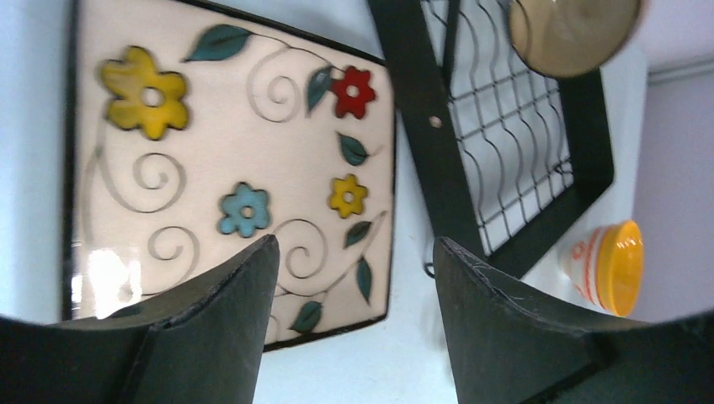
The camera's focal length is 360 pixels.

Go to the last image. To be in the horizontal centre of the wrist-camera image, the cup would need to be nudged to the left.
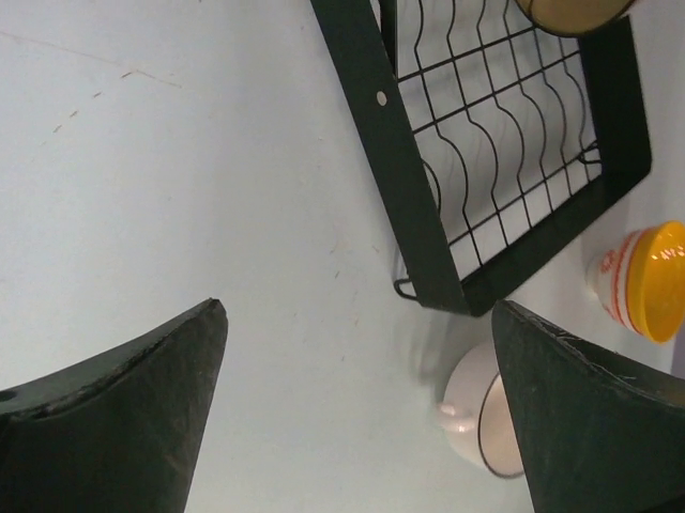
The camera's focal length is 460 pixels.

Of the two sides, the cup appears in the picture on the right.
